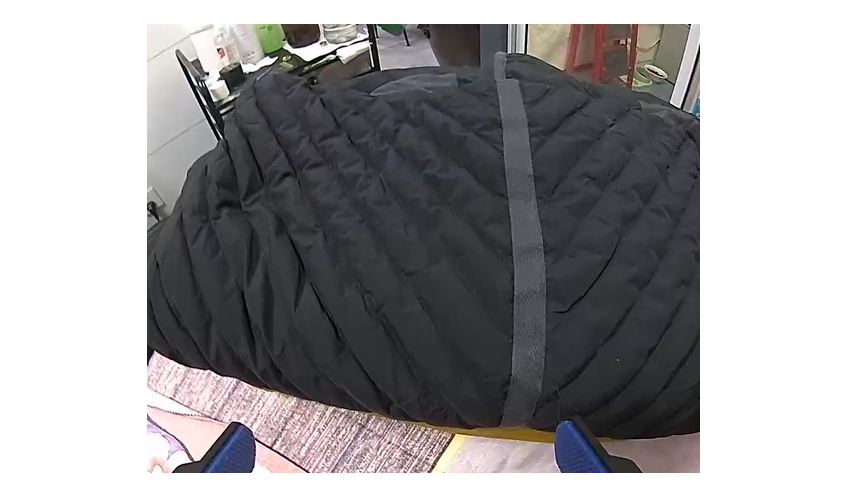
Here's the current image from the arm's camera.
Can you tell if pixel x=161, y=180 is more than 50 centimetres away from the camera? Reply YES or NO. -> YES
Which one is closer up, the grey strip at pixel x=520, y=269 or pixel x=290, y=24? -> grey strip at pixel x=520, y=269
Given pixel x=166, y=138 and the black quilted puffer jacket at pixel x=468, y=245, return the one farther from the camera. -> pixel x=166, y=138
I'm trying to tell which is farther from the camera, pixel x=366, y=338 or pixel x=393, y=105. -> pixel x=393, y=105
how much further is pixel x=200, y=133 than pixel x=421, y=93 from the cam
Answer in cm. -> 82.1
